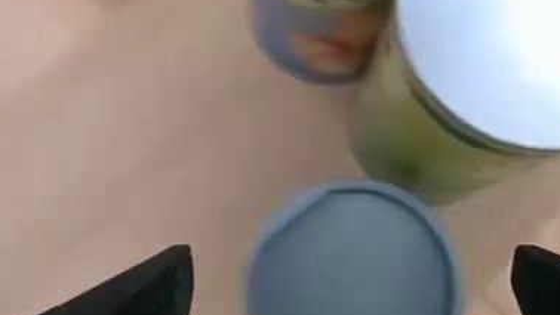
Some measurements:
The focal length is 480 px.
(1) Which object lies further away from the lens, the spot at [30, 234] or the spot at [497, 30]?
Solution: The spot at [30, 234]
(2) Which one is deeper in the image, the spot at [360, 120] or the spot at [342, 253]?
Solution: The spot at [360, 120]
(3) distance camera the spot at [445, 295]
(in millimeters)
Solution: About 152 mm
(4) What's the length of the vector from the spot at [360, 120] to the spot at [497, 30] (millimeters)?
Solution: About 77 mm
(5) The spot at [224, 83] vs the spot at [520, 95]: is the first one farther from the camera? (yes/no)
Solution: Yes
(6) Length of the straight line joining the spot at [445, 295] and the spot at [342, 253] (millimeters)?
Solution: About 37 mm
